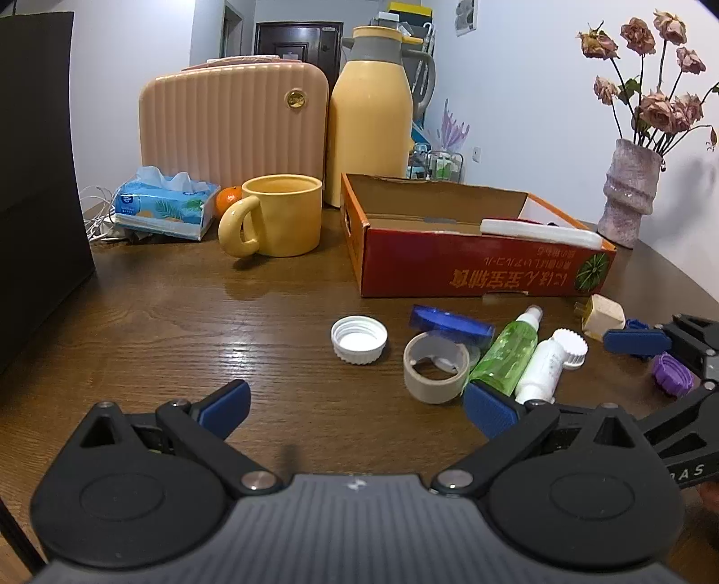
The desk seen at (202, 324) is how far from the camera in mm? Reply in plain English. Depth: 264 millimetres.
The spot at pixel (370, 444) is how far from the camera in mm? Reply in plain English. Depth: 186 millimetres.
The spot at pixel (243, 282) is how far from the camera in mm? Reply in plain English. Depth: 324 millimetres.
